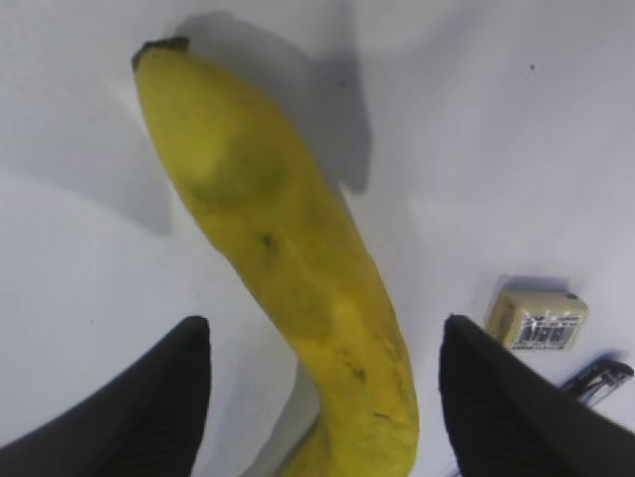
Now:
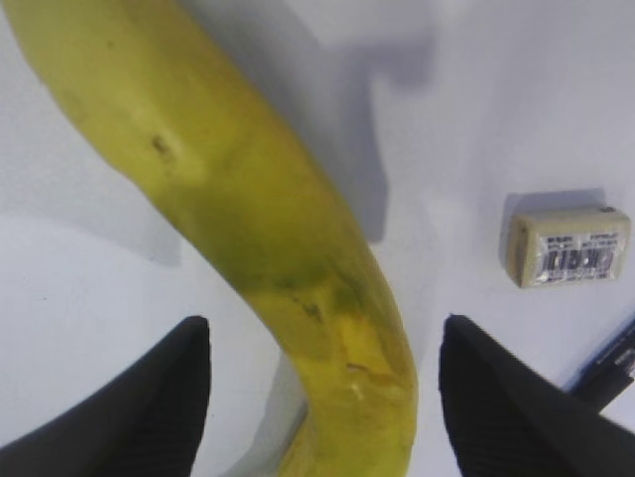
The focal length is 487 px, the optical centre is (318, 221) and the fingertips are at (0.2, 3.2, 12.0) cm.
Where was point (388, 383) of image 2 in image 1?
[403, 428]
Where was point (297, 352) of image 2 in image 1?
[336, 402]
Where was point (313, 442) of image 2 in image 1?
[323, 471]
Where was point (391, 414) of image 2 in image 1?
[401, 453]
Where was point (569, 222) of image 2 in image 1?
[542, 303]
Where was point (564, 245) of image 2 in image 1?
[537, 323]
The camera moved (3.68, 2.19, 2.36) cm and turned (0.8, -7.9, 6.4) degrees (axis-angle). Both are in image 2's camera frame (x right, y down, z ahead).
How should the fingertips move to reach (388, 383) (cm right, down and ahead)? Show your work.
In image 1: (403, 428)
Lens distortion: small
With the camera's turn undone = (403, 428) rotated by (-0.8, 7.9, -6.4) degrees = (499, 429)
Parallax in x = 499 − 388 = 111 px
Pixels from centre = 499 − 318 = 181 px
Depth = (focal length × move right − pixels from centre × move ahead) / parallax = (487 × 3.68 − 181 × 2.36) / 111 = (1792.16 − 427.16) / 111 = 1365 / 111 = 12.3 cm
Right of the camera = (x − centre x) × depth / focal length = (388 − 318) × 12.3 / 487 = 1.8 cm
Down from the camera = (y − centre y) × depth / focal length = (383 − 221) × 12.3 / 487 = 4.1 cm
Offset = (right, down, depth) − fingertips = (1.8, 4.1, 12.3) − (0.2, 3.2, 12.0) = (1.6, 0.9, 0.3) cm
Between the fingers? yes
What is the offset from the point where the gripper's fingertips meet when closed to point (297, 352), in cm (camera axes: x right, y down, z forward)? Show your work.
In image 1: (336, 402)
Lens distortion: small
With the camera's turn undone = (336, 402) rotated by (-0.8, 7.9, -6.4) degrees = (425, 406)
Parallax in x = 425 − 297 = 128 px
Pixels from centre = 425 − 318 = 107 px
Depth = (focal length × move right − pixels from centre × move ahead) / parallax = (487 × 3.68 − 107 × 2.36) / 128 = (1792.16 − 252.52) / 128 = 1539.64 / 128 = 12.0 cm
Right of the camera = (x − centre x) × depth / focal length = (297 − 318) × 12.0 / 487 = -0.5 cm
Down from the camera = (y − centre y) × depth / focal length = (352 − 221) × 12.0 / 487 = 3.2 cm
Offset = (right, down, depth) − fingertips = (-0.5, 3.2, 12.0) − (0.2, 3.2, 12.0) = (-0.7, 0.0, 0.0) cm
Between the fingers? yes
